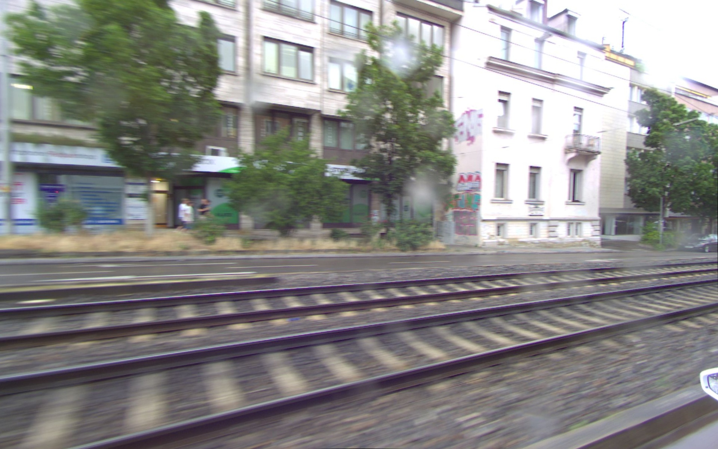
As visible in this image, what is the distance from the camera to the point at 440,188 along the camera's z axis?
25813 millimetres

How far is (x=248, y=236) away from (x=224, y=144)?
6.22 m

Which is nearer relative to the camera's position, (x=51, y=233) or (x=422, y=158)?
(x=51, y=233)

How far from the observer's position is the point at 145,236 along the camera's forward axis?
1326cm

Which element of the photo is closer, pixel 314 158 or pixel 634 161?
pixel 314 158

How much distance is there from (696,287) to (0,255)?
63.5ft

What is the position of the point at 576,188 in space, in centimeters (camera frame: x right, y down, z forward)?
(1590, -273, 2730)

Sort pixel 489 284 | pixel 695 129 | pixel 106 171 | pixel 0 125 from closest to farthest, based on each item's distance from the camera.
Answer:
1. pixel 489 284
2. pixel 0 125
3. pixel 106 171
4. pixel 695 129

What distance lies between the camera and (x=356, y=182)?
23.1 metres

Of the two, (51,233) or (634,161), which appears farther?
(634,161)

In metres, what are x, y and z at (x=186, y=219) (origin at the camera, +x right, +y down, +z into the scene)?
(-8.01, -0.34, 16.81)

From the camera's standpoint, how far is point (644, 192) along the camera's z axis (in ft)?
102

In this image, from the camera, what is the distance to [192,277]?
7.55 metres

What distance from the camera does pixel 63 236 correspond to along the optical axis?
12062mm

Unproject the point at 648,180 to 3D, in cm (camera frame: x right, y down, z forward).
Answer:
(2374, -369, 3051)

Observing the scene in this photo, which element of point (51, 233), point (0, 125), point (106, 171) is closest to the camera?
point (51, 233)

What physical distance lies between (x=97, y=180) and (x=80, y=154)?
143 cm

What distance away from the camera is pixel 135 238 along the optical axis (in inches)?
511

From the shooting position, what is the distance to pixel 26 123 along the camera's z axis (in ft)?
50.9

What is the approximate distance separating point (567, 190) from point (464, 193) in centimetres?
909

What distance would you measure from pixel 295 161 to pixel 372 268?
323 inches

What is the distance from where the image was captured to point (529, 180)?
2552 cm

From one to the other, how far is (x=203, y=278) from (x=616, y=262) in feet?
49.1
